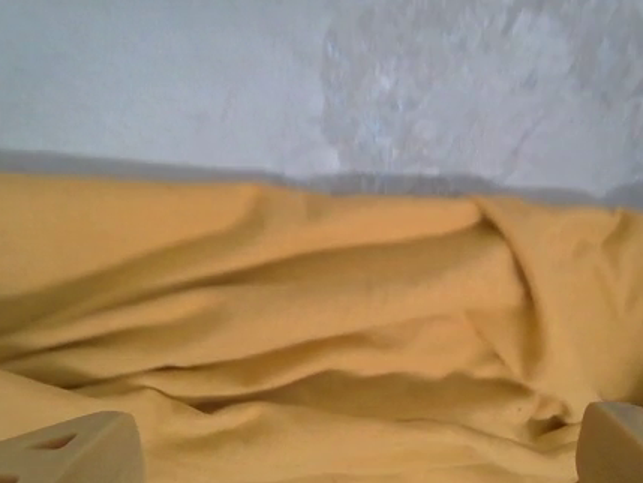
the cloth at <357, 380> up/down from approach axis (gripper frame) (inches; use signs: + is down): 3
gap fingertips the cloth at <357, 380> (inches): 5
